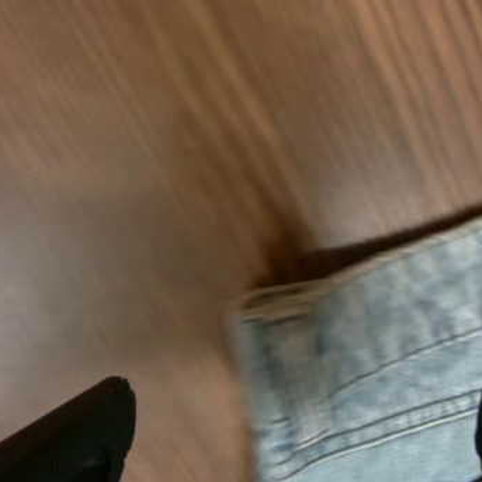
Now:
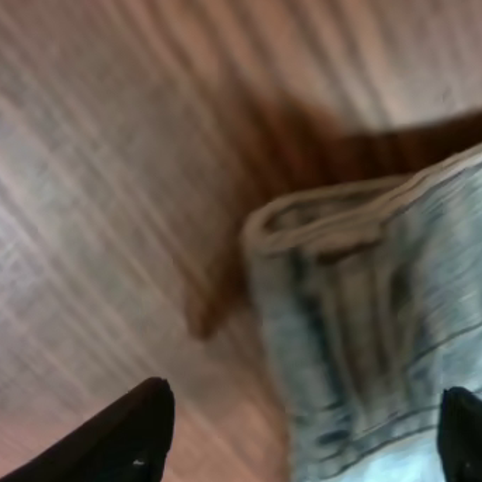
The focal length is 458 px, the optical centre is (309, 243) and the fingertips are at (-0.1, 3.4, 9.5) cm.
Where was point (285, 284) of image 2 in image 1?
[253, 339]
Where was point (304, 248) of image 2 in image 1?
[263, 317]
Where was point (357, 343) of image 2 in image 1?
[296, 376]
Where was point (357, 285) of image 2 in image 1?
[296, 339]
